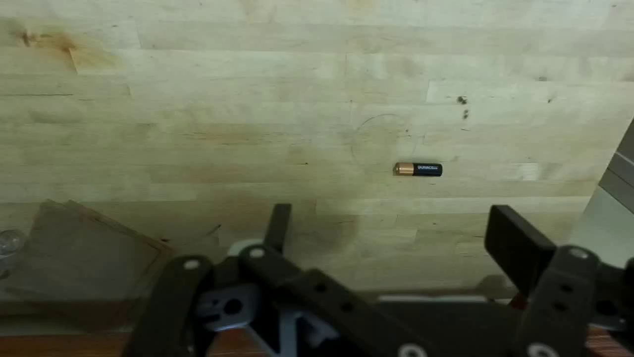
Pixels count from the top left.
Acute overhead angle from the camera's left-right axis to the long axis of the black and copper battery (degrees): 3
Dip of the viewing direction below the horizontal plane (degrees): 57
